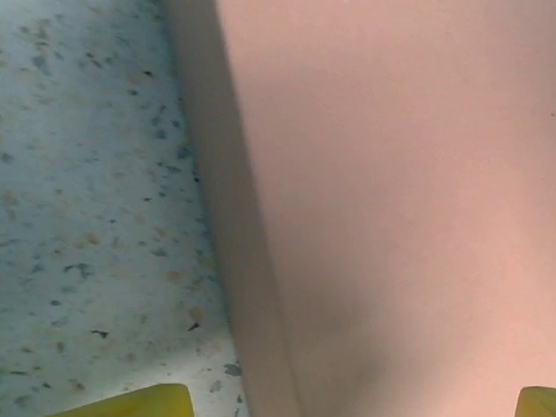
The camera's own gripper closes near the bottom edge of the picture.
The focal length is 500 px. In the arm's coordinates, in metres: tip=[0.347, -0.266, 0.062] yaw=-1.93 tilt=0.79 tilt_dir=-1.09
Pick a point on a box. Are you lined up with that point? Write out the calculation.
Box: at (423, 205)
Spot straight below the gripper: (325, 399)
Offset right in the image ~ 0.024 m
Offset up in the image ~ 0.041 m
Image right, in the arm's axes = (cos(yaw), sin(yaw)) = (cos(-1.93), sin(-1.93)) = (-0.352, -0.936)
Image up, in the arm's axes = (-sin(yaw), cos(yaw)) = (0.936, -0.352)
Move = offset right * image right + offset up * image up = 0.024 * (-0.352, -0.936) + 0.041 * (0.936, -0.352) = (0.030, -0.037) m
New position = tip + move = (0.347, -0.266) + (0.030, -0.037) = (0.377, -0.303) m
Distance to move = sqrt(0.030**2 + (-0.037)**2) = 0.048 m
Lined up (within 0.02 m)? 0.048 >= 0.02, so no
